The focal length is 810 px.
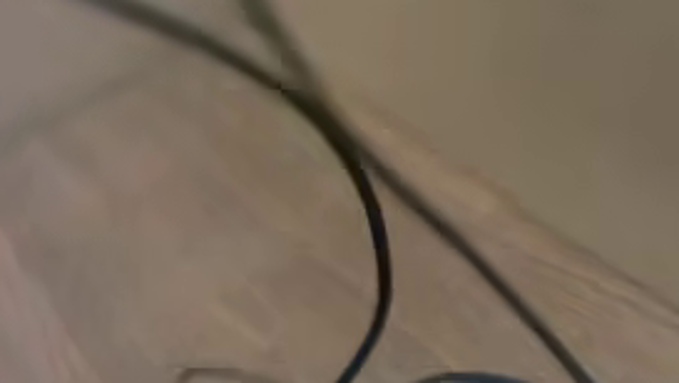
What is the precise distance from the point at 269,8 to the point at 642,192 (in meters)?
0.59

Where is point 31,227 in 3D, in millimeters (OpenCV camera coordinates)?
(-307, 38, 911)

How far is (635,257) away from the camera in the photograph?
64.2 centimetres

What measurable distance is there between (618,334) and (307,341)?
0.26 meters

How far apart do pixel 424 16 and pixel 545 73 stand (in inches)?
6.01

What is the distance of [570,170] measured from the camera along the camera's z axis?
65.5cm

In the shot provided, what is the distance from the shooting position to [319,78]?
1000mm

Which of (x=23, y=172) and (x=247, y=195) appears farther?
(x=23, y=172)

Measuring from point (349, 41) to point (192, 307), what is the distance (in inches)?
12.67

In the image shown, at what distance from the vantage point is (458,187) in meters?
0.80

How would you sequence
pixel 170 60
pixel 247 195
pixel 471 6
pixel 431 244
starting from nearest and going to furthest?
pixel 471 6
pixel 431 244
pixel 247 195
pixel 170 60

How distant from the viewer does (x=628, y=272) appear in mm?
665

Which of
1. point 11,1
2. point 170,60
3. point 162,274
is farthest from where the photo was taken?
point 170,60

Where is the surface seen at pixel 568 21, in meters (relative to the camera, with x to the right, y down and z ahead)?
(0.163, -0.122, 0.560)

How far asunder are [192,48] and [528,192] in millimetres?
549

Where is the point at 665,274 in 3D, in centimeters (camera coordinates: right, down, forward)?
(26.4, 6.8, 62.0)

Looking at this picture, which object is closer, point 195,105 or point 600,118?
point 600,118

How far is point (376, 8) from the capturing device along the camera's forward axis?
2.613 feet

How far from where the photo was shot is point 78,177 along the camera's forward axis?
95.6cm

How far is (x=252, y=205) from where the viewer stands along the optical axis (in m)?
0.86

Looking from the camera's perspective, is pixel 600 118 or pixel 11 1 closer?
pixel 600 118

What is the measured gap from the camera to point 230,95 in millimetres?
1013

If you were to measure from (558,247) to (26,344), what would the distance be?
0.48 meters
